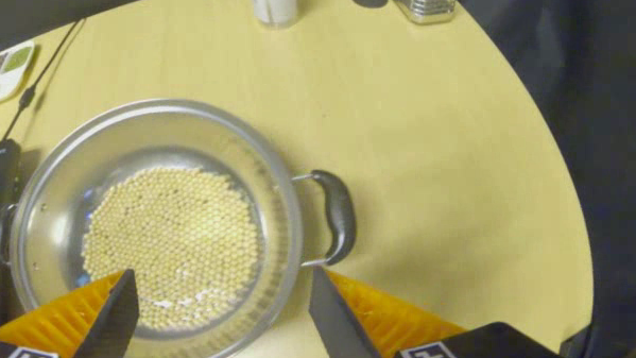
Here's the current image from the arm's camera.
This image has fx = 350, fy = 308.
Tell me the distance between the camera and the spot at (27, 278). Round it. Answer in a sentence.

Relative to the camera, the spot at (27, 278) sits at a depth of 0.23 m.

how far the spot at (370, 170) from the spot at (165, 194)
Round it. Answer in a sentence.

Measured in 3D, the distance from the spot at (370, 170) to the spot at (165, 194) is 0.21 m.

depth of the spot at (370, 170)
Round it. Answer in a sentence.

The z-distance from the camera to the spot at (370, 170) is 0.34 m.

At what distance from the camera does the spot at (479, 87) appear? Round it. Tell me briefly.

The depth of the spot at (479, 87) is 0.37 m.

